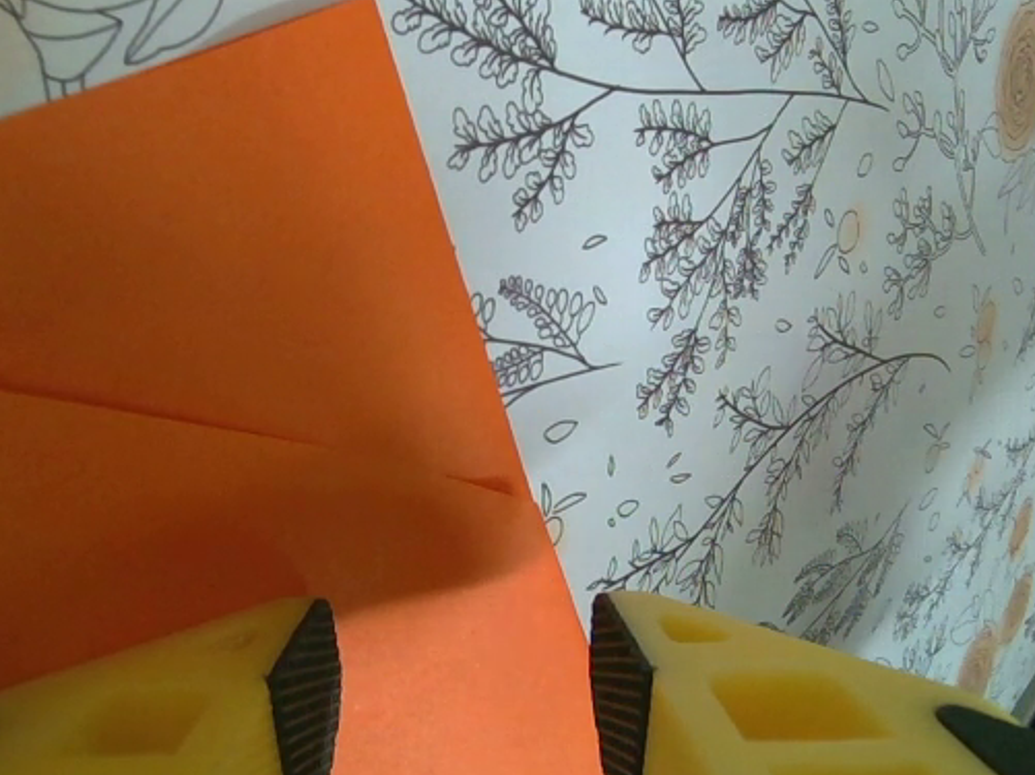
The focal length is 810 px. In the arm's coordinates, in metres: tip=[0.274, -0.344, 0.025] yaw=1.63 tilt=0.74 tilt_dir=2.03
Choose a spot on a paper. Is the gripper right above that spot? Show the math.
Paper: pixel (149, 308)
Spot straight below the gripper: (407, 593)
Error right in the image: about -0.030 m
Error up in the image: about 0.040 m
Image right, in the arm's axes = (cos(yaw), sin(yaw)) = (cos(1.63), sin(1.63)) = (-0.059, 0.998)
Image up, in the arm's axes = (-sin(yaw), cos(yaw)) = (-0.998, -0.059)
Move = error right * image right + error up * image up = -0.030 * (-0.059, 0.998) + 0.040 * (-0.998, -0.059) = (-0.038, -0.032) m
New position = tip + move = (0.274, -0.344) + (-0.038, -0.032) = (0.236, -0.376) m
Distance to move = sqrt((-0.038)^2 + (-0.032)^2) = 0.050 m
Lined up (within 0.02 m)? 0.050 >= 0.02, so no
